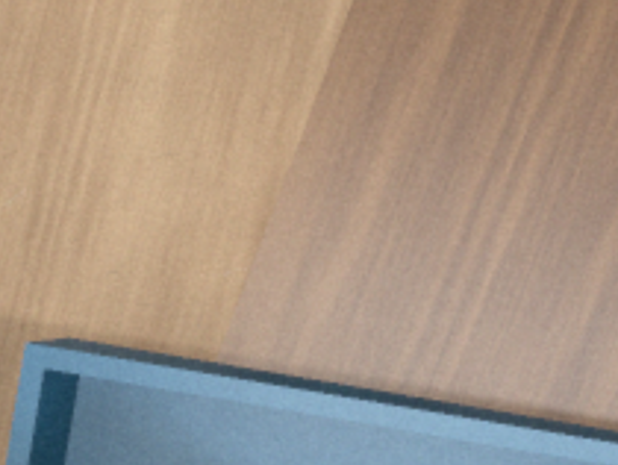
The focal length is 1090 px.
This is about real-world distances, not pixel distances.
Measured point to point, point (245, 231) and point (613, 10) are 11.1 centimetres apart.
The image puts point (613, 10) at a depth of 29.1 centimetres.
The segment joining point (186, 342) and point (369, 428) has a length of 5.3 centimetres.
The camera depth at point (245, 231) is 28.7 centimetres.
